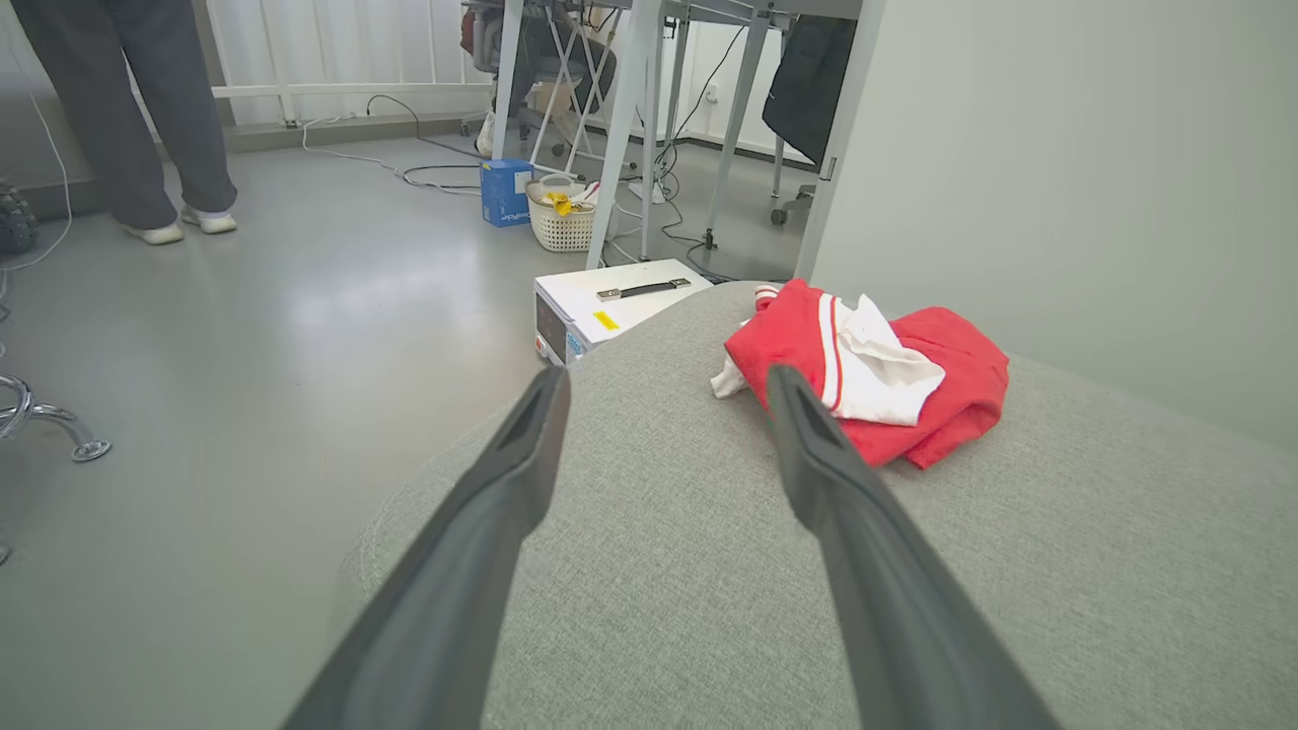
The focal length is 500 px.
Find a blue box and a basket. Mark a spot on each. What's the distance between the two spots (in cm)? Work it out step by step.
Blue box: pixel (507, 173), depth ≈ 141.2 cm
Basket: pixel (561, 231), depth ≈ 130.3 cm
Difference in the image plane ≈ 25.9 cm
Depth difference = 141.2 − 130.3 = 10.9 cm
Distance = √(difference in the image plane² + depth difference²) = √(25.9² + 10.9²) = 28.1 cm
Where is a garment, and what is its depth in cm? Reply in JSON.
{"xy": [177, 89], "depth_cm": 105.2}
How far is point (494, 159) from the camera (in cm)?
152.4
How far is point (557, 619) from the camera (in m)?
0.206
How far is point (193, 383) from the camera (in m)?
0.805
